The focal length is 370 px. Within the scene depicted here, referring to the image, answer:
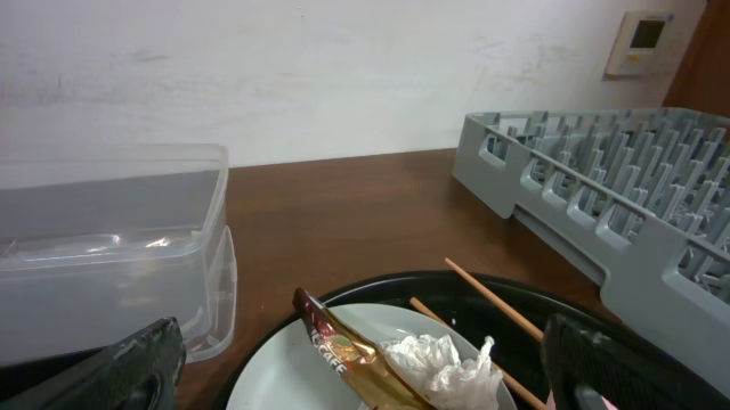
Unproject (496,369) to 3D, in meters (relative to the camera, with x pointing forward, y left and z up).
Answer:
(0.264, -0.094, -0.118)

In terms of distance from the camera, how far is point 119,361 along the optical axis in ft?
0.23

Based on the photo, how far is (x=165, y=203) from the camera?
405mm

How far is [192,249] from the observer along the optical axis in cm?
24.6

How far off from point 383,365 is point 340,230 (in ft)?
0.77

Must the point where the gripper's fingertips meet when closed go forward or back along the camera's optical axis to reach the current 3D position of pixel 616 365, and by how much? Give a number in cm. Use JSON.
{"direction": "back", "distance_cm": 2.7}

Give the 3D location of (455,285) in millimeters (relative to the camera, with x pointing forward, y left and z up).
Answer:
(362, -88, -78)

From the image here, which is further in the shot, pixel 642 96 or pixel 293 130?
pixel 642 96

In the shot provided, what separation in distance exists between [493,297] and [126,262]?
0.959 ft

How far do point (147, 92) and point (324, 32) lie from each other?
272 millimetres

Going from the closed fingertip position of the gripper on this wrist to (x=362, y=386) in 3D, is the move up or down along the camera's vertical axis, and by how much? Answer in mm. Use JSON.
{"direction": "down", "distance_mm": 82}

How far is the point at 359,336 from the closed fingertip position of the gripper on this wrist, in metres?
0.18

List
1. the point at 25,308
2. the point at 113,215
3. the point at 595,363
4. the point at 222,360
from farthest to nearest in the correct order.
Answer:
the point at 113,215 → the point at 222,360 → the point at 25,308 → the point at 595,363

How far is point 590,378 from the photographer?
0.08m

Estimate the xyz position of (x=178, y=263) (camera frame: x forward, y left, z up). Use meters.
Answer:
(0.245, 0.124, -0.039)

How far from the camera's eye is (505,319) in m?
0.34

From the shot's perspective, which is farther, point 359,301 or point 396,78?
point 396,78

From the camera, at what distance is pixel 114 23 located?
1.549 ft

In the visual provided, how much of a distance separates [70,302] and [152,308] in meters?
0.05

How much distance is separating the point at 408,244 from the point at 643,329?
0.790 ft

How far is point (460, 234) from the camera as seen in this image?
47.6cm

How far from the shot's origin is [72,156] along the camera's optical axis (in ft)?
1.21

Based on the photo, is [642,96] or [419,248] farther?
[642,96]

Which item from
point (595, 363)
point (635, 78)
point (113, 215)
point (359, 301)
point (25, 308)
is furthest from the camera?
point (635, 78)

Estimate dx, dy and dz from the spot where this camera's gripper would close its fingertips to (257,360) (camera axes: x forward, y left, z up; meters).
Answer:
(0.168, 0.076, -0.077)

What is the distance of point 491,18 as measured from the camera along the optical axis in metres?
0.65

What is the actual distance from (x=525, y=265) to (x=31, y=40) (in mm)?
654
